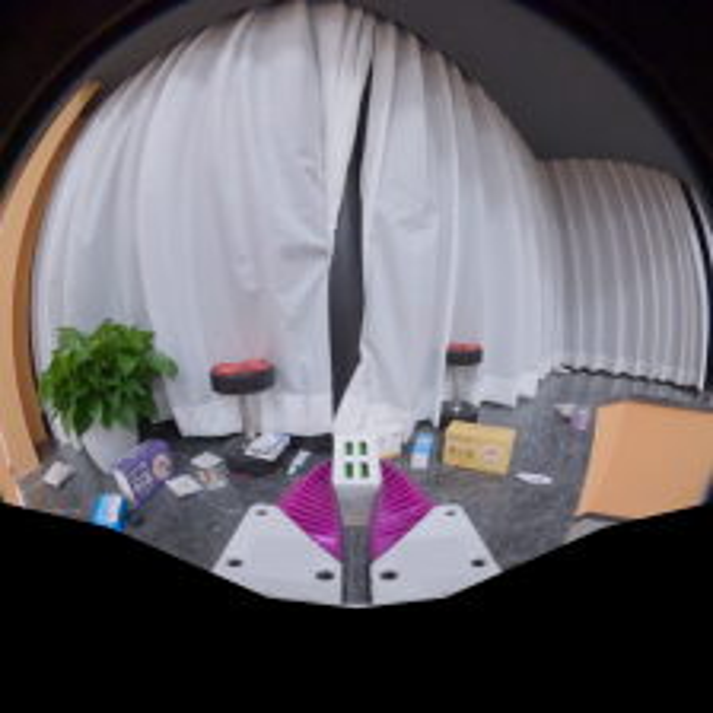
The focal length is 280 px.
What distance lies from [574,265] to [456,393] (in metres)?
1.39

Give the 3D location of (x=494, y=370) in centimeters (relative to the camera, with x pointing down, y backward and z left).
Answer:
(6.0, -99.7, -54.0)

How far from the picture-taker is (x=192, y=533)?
0.37m

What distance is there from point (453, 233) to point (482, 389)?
1.956 ft

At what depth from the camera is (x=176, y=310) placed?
0.58 metres

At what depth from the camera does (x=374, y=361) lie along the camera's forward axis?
0.72 m

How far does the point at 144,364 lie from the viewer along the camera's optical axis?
0.53m

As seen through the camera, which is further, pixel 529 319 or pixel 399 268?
pixel 529 319

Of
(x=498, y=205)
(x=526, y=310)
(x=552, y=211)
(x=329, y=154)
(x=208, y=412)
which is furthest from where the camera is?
(x=552, y=211)

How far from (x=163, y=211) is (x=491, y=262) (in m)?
1.05

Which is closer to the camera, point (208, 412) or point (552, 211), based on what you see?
point (208, 412)

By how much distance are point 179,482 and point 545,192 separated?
2.29m

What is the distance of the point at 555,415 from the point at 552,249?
1103mm

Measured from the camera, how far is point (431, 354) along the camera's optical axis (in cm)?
79.7

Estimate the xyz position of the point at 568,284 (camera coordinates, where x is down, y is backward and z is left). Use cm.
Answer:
(-47.7, -142.6, -142.6)

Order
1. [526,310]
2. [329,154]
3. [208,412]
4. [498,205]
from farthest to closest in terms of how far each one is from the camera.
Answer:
[526,310] → [498,205] → [208,412] → [329,154]

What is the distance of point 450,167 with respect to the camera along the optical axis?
66.5 cm

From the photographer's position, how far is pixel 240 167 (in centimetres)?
48.3

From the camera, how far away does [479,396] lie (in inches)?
38.45

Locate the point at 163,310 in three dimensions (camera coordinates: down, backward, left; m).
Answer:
(-0.112, -0.562, 0.479)

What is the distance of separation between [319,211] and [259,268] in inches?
7.79

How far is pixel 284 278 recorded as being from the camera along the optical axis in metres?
0.59
